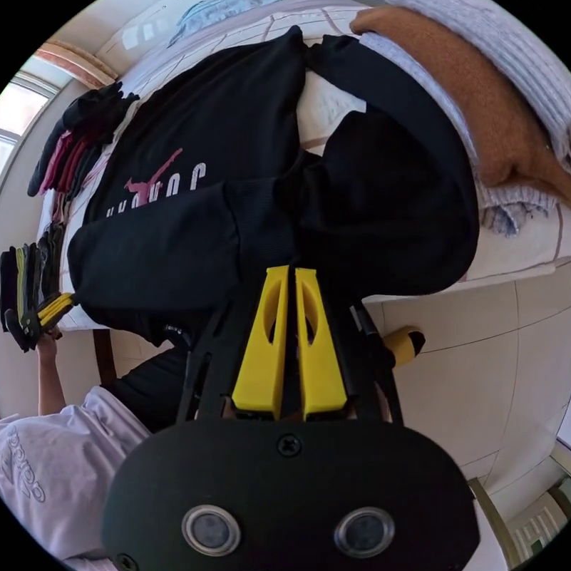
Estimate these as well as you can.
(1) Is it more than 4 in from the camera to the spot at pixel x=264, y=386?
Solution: no
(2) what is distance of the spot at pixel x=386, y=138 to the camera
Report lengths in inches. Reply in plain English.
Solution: Close to 5.2 in.
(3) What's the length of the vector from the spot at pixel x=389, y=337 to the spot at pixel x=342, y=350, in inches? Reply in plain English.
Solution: Looks like 27.3 in.
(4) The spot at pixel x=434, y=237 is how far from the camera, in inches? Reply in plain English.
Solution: Looks like 4.8 in.
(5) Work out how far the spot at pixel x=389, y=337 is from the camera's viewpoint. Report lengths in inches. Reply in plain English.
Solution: Its depth is about 25.4 in.
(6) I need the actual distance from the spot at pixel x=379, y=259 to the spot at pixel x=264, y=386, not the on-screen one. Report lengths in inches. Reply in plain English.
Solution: Best guess: 4.9 in.
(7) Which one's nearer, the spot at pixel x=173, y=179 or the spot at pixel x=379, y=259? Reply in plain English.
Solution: The spot at pixel x=379, y=259, I think.
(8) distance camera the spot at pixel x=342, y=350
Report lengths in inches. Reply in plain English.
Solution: It's 2.8 in away.
